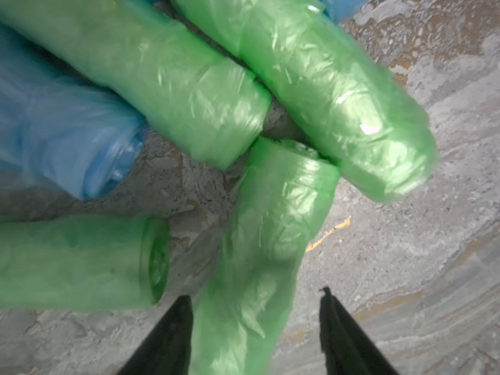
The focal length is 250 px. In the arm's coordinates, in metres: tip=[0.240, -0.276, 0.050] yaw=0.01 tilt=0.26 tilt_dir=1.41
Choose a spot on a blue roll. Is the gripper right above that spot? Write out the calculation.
Blue roll: at (65, 133)
Going straight down, the gripper lands at: (257, 297)
Gap right in the picture ≈ -0.065 m
Gap up in the picture ≈ 0.063 m
Picture right, in the arm's axes = (cos(yaw), sin(yaw)) = (cos(0.01), sin(0.01)) = (1.000, 0.010)
Picture up, in the arm's axes = (-sin(yaw), cos(yaw)) = (-0.010, 1.000)
Move = gap right * picture right + gap up * picture up = -0.065 * (1.000, 0.010) + 0.063 * (-0.010, 1.000) = (-0.066, 0.062) m
Target = tip + move = (0.240, -0.276) + (-0.066, 0.062) = (0.174, -0.214) m
Distance to move = sqrt((-0.066)^2 + 0.062^2) = 0.091 m
Lined up (within 0.02 m)? 0.091 >= 0.02, so no
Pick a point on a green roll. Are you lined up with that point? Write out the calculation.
Green roll: at (78, 262)
Going straight down, the gripper lands at: (257, 297)
Gap right in the picture ≈ -0.071 m
Gap up in the picture ≈ 0.015 m
Picture right, in the arm's axes = (cos(yaw), sin(yaw)) = (cos(0.01), sin(0.01)) = (1.000, 0.010)
Picture up, in the arm's axes = (-sin(yaw), cos(yaw)) = (-0.010, 1.000)
Move = gap right * picture right + gap up * picture up = -0.071 * (1.000, 0.010) + 0.015 * (-0.010, 1.000) = (-0.071, 0.014) m
Target = tip + move = (0.240, -0.276) + (-0.071, 0.014) = (0.169, -0.262) m
Distance to move = sqrt((-0.071)^2 + 0.014^2) = 0.072 m
Lined up (within 0.02 m)? 0.072 >= 0.02, so no
